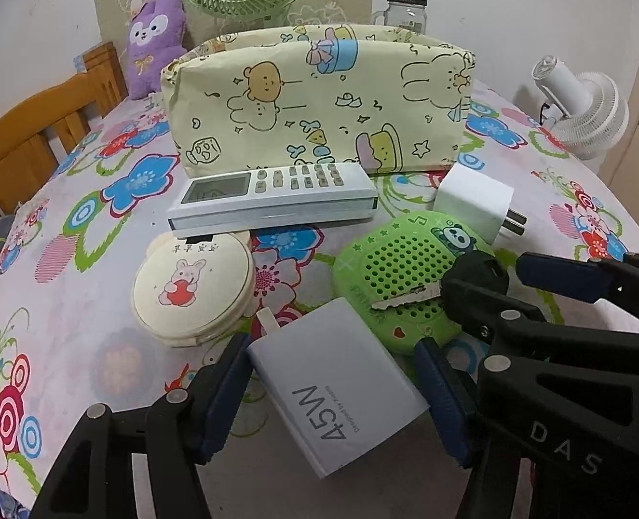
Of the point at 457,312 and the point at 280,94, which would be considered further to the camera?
the point at 280,94

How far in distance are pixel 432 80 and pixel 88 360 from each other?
26.0cm

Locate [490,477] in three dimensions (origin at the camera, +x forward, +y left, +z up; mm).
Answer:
(42, -36, -47)

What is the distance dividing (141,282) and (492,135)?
13.39 inches

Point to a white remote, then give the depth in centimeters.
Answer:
(276, 197), 15.5 centimeters

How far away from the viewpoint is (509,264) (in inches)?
6.00

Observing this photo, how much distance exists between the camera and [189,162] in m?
0.175

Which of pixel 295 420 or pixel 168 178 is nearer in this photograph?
pixel 295 420

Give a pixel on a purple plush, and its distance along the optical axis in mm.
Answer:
(155, 45), 371 mm

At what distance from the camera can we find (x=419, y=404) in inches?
3.39

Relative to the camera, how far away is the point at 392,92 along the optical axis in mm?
152

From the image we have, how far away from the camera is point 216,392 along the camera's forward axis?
7.8cm

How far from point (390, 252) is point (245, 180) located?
0.096m

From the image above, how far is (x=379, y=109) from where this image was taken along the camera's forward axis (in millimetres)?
161

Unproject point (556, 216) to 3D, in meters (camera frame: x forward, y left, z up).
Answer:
(0.178, -0.187, 0.035)

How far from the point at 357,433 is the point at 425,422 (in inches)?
1.61

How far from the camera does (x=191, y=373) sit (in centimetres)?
12.2

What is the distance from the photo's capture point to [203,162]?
0.573 ft

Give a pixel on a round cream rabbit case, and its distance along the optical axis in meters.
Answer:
(191,291), 0.140 meters

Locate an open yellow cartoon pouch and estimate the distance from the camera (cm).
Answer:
(319,102), 15.5 cm

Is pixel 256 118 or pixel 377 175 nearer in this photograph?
pixel 256 118
